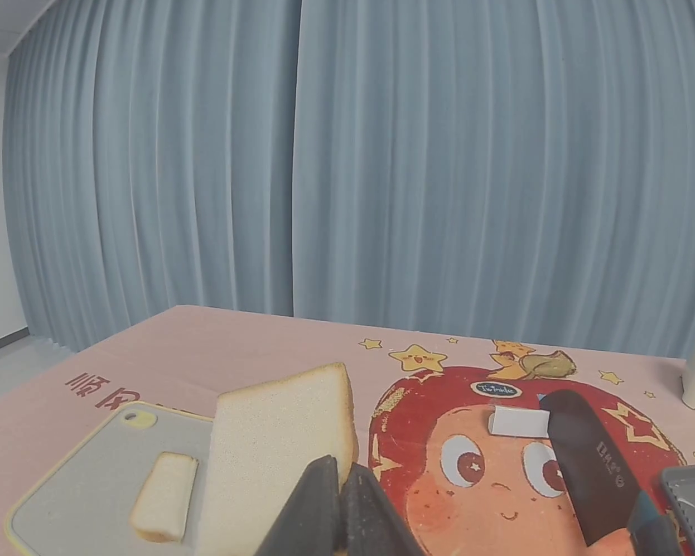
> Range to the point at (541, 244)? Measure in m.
0.772 m
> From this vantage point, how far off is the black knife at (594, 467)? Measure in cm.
14.4 cm
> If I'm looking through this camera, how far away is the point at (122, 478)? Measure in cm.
16.1 cm
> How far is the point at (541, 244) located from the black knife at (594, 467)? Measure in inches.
30.6 in
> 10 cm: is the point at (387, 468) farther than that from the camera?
Yes
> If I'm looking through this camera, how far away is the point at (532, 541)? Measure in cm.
12.9 cm
